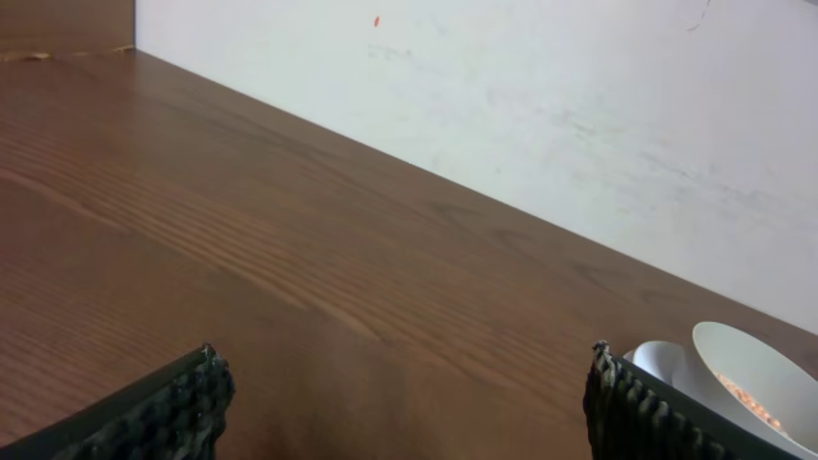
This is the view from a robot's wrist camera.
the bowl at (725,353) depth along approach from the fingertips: 20.5 cm
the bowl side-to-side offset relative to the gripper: Right by 27.4 cm
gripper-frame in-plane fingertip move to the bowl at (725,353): Right by 27.4 cm, down by 18.3 cm
